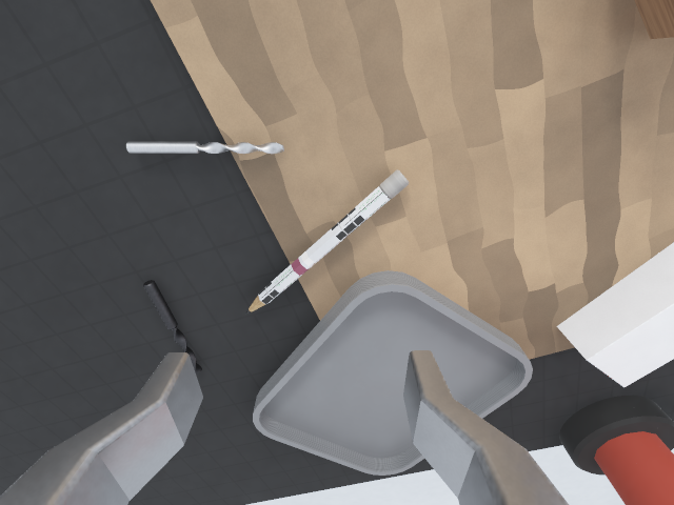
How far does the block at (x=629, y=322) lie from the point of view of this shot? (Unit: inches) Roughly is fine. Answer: Looks like 8in.
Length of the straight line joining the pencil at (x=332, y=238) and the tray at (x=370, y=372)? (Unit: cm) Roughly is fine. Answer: Best guess: 13cm.
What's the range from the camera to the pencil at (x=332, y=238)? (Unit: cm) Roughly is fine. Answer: Somewhere near 19cm.
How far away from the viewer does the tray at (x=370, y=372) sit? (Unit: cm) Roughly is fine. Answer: Around 26cm.
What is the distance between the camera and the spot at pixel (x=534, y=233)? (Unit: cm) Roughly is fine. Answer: The camera is 20cm from the spot at pixel (x=534, y=233).
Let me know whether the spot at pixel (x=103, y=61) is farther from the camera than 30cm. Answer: no
